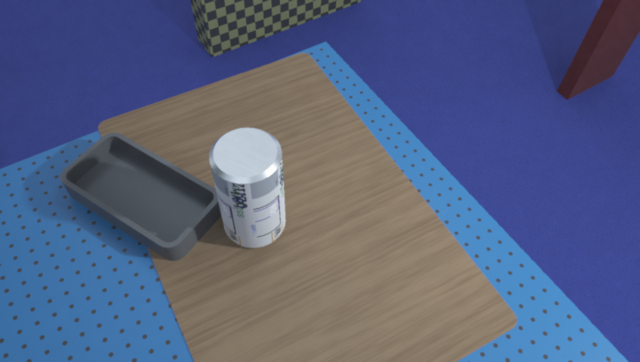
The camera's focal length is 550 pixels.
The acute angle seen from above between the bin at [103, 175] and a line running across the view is 33 degrees.
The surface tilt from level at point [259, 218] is 90 degrees.
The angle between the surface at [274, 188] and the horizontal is 90 degrees.
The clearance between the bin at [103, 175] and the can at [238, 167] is 0.6cm.
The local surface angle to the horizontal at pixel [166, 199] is 0 degrees.
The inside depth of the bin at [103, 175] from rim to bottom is 2.2cm.
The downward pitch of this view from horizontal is 54 degrees.
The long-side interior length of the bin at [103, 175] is 15.5cm.
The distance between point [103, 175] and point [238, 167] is 21.9cm.
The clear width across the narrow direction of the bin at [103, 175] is 7.3cm.
